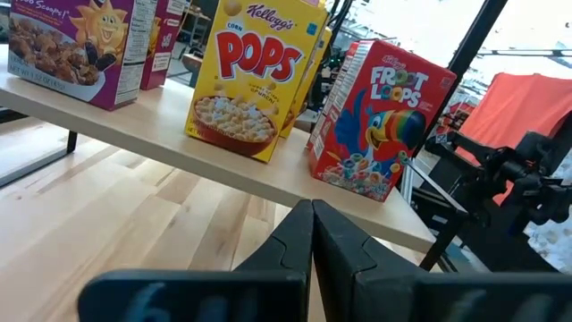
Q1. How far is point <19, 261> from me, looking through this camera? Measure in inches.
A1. approx. 9.6 inches

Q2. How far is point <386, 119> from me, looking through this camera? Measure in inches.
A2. approx. 9.1 inches

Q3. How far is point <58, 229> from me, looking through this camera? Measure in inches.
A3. approx. 11.3 inches

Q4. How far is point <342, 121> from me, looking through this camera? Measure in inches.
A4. approx. 9.3 inches

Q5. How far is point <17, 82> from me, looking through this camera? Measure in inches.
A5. approx. 8.0 inches

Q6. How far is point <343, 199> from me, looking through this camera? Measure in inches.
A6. approx. 9.6 inches

